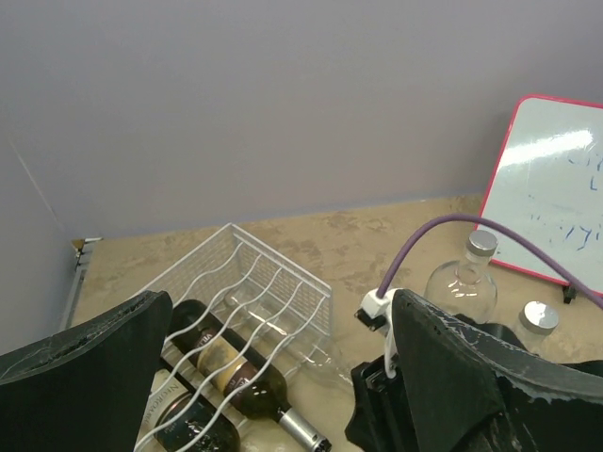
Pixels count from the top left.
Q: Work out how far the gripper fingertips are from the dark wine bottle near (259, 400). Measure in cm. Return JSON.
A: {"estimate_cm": 42.0}
